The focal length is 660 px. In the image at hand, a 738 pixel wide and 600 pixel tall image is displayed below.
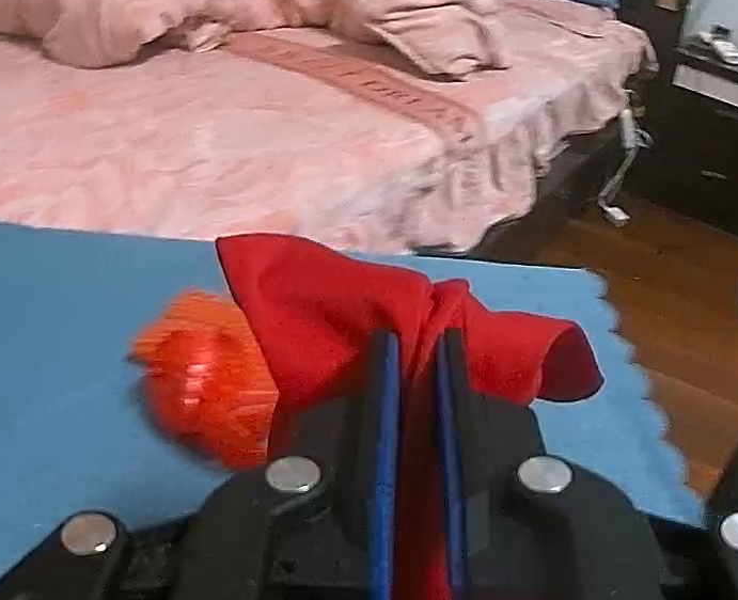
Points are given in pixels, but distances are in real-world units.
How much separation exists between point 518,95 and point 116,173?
0.756m

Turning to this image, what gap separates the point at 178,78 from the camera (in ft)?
3.008

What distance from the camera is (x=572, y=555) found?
2.67 inches

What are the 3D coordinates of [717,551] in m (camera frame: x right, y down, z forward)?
(0.040, 0.031, 0.066)

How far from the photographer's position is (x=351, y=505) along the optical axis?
0.082 meters

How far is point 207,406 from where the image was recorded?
31.3 cm

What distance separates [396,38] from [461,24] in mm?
124

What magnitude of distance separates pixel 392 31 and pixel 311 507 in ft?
3.497

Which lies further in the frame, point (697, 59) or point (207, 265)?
point (697, 59)

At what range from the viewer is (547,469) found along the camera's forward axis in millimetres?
81

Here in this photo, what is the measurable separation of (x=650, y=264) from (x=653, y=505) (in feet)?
4.462

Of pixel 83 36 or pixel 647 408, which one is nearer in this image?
pixel 647 408

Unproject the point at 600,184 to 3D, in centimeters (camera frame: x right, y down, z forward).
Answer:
(62.9, -30.5, 168.9)

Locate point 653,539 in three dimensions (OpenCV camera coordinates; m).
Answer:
(0.032, 0.029, 0.069)

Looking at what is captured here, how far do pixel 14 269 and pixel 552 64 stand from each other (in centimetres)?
122.6

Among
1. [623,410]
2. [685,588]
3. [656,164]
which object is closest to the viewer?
[685,588]

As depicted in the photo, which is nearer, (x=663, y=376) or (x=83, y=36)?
(x=83, y=36)

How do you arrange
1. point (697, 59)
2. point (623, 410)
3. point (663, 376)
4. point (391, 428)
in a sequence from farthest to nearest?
point (697, 59) → point (663, 376) → point (623, 410) → point (391, 428)

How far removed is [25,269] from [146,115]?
0.418 m

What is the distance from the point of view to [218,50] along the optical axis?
105.4 centimetres

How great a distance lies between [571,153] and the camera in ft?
4.525

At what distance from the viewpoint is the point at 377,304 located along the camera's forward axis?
0.131 metres

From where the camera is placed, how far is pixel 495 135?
3.405 feet
